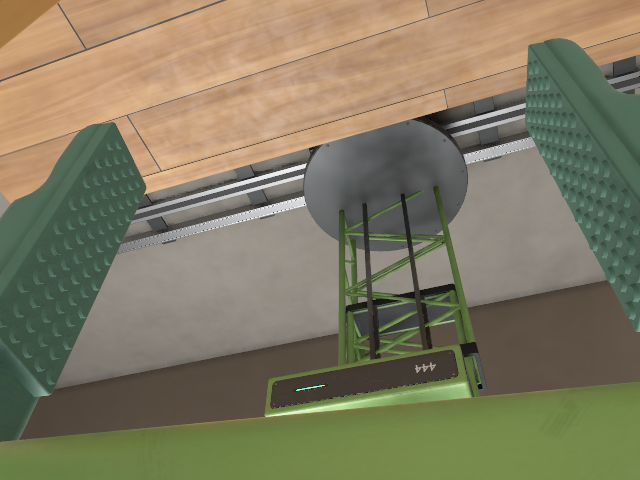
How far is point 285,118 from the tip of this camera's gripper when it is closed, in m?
0.894

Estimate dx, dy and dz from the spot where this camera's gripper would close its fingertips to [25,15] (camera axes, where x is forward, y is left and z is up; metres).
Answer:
(0.338, 0.258, 0.167)

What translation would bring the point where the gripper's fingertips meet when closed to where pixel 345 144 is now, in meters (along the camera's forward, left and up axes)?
(1.405, -0.073, 0.240)

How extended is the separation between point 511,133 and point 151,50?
1.261 meters

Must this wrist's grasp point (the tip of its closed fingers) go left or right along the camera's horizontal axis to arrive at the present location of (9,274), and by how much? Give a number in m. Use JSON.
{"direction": "left", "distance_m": 0.056}

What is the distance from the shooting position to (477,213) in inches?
79.41

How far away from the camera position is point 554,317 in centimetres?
216.5

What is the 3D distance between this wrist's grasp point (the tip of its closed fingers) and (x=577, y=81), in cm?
6.2

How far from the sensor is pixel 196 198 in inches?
77.69

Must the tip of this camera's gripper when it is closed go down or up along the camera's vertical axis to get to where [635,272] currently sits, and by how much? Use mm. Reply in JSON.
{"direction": "down", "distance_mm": 35}

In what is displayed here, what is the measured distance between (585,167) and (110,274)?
2.367m

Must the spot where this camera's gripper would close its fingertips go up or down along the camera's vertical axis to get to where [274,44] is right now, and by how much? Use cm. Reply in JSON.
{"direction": "up", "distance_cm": 30.0}

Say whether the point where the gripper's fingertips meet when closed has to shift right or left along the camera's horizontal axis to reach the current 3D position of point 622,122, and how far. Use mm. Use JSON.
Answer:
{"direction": "right", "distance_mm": 53}

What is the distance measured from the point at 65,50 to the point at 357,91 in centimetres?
51.0

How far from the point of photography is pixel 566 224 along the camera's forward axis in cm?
203.9

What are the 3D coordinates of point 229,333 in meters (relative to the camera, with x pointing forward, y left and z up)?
(2.499, 0.413, -0.427)

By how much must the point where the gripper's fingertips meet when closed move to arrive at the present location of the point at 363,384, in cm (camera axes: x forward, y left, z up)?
(79.0, -7.5, -27.7)

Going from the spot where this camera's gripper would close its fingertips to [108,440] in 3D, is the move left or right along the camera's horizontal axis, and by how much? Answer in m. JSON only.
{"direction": "left", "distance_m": 0.020}

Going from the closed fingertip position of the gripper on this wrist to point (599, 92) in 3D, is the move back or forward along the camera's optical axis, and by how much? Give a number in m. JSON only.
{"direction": "back", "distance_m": 0.039}

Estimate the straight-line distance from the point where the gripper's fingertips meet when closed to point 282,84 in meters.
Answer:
0.866
